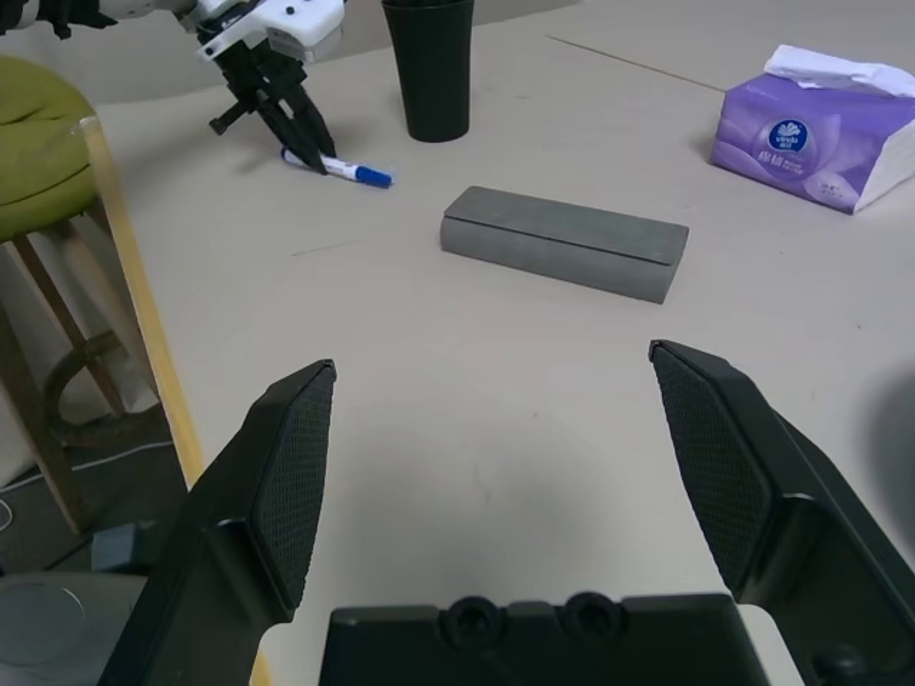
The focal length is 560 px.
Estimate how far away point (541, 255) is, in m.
0.369
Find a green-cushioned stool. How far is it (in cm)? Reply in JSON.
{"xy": [46, 175], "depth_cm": 72.5}
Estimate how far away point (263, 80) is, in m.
0.448
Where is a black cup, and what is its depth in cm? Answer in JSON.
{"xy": [431, 32], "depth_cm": 47.5}
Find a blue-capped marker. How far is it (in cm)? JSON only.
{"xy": [358, 172], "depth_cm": 48.8}
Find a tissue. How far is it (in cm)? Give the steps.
Location: (831, 146)
Endpoints: (799, 194), (839, 78)
Span in pixels = √((839 − 799)² + (194 − 78)²) = 123 px
Real span ≈ 8.8 cm
Depth = focal length × real span / span in pixels = 560 × 8.8 / 123 = 40.1 cm
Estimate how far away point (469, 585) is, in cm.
22.3
